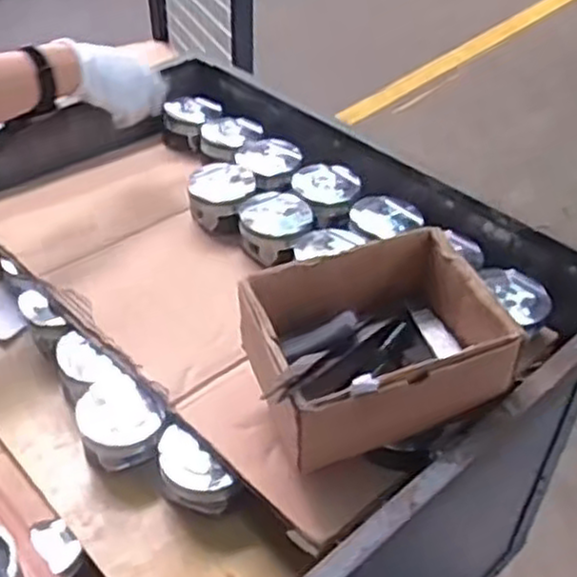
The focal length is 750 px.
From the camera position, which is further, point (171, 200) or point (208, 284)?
point (171, 200)

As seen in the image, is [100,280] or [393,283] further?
[100,280]

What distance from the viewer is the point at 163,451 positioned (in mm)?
708

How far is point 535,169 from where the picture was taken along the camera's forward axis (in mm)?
1965

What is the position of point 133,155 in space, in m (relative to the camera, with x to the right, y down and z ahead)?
(-0.223, -0.192, 1.073)

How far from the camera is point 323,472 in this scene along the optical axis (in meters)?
0.676

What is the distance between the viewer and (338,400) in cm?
57.3

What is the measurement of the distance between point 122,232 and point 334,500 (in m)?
0.446

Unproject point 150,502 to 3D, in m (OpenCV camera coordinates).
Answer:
(-0.134, 0.207, 0.730)

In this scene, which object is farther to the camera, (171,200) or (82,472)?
(171,200)

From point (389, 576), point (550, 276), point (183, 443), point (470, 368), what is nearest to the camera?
point (470, 368)

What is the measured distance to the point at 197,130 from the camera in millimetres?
1035

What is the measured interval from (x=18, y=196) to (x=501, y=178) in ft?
4.264

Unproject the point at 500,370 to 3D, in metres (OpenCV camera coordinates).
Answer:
(0.172, 0.067, 0.626)

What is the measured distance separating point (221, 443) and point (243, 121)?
1.637 ft

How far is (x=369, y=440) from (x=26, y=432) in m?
0.372

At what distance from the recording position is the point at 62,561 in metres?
0.683

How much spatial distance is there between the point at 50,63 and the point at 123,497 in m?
0.472

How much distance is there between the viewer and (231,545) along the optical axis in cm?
70.5

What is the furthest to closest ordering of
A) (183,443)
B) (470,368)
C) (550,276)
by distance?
(550,276) > (183,443) > (470,368)

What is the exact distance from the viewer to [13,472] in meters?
0.737

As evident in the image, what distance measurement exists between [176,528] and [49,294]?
30.3cm

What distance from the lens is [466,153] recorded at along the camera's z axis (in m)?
1.927
